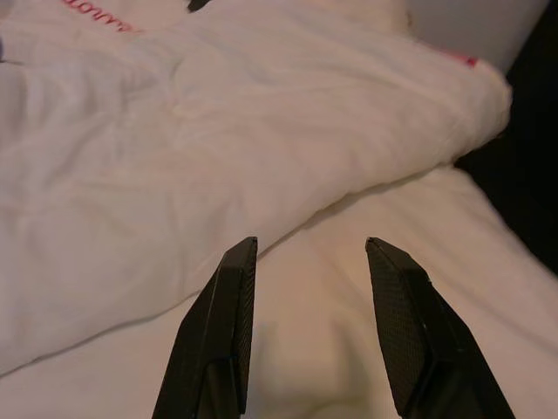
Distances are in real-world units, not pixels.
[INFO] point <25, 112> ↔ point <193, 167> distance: 6.1 inches
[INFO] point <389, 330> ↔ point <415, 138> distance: 11.1 inches
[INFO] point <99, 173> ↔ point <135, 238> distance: 3.1 inches
